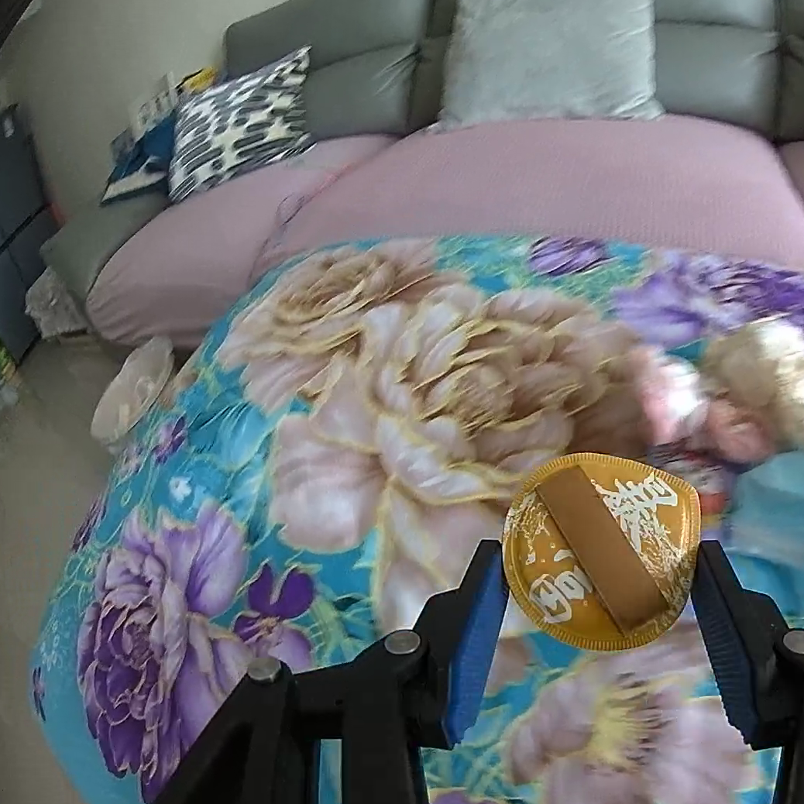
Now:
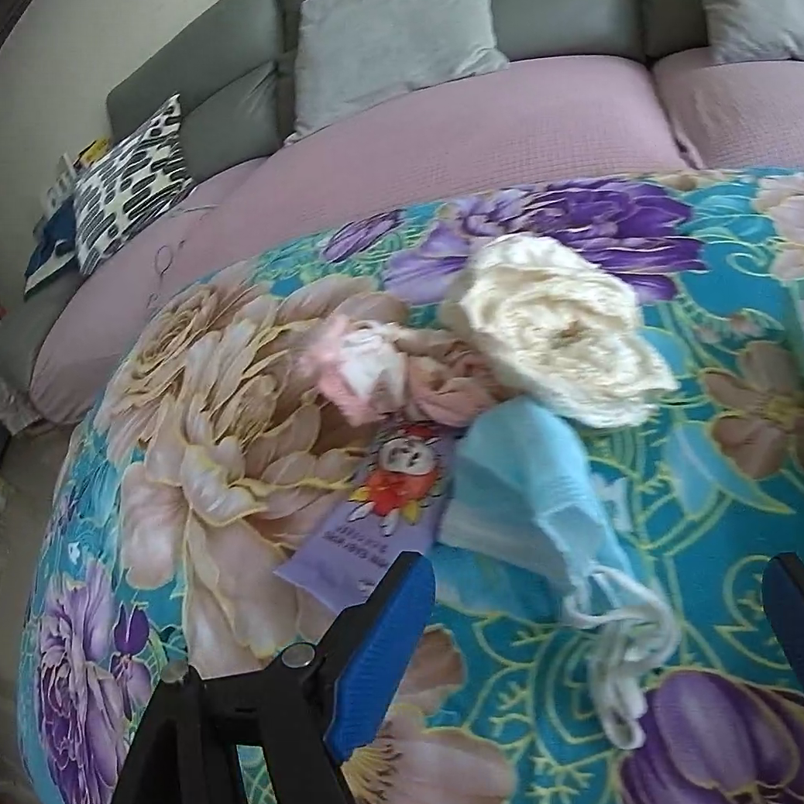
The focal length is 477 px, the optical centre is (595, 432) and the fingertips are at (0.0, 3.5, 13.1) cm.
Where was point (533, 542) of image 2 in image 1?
out of view
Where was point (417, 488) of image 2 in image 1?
[708, 504]
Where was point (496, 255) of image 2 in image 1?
[773, 336]
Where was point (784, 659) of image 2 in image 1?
out of view
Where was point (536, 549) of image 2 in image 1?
out of view
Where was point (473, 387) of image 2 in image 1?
[756, 433]
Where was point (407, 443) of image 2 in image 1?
[694, 466]
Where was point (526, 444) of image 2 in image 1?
out of view
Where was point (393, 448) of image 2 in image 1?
[680, 468]
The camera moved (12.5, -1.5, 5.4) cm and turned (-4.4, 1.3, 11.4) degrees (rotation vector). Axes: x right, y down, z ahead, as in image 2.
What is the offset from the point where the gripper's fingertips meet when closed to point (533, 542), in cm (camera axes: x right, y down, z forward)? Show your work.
Same point in image 1: out of view, so can't triangulate
Depth ≈ 14.4 cm
Right of the camera = (x − centre x) × depth ÷ focal length = (533 − 595) × 14.4 ÷ 477 = -1.9 cm
Down from the camera = (y − centre y) × depth ÷ focal length = (542 − 432) × 14.4 ÷ 477 = 3.3 cm
From the fingertips = (right, down, depth) − fingertips = (-1.9, 3.3, 14.4) − (0.0, 3.5, 13.1) = (-1.9, -0.2, 1.3) cm
Between the fingers? maybe
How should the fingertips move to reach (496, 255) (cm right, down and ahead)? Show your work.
Same point in image 1: (773, 336)
Lens distortion: too large to triangulate
Depth ≈ 19.7 cm
Right of the camera ≈ -4.4 cm
Down from the camera ≈ -7.8 cm
From the fingertips = (right, down, depth) − fingertips = (-4.4, -7.8, 19.7) − (0.0, 3.5, 13.1) = (-4.4, -11.3, 6.6) cm
Between the fingers? no
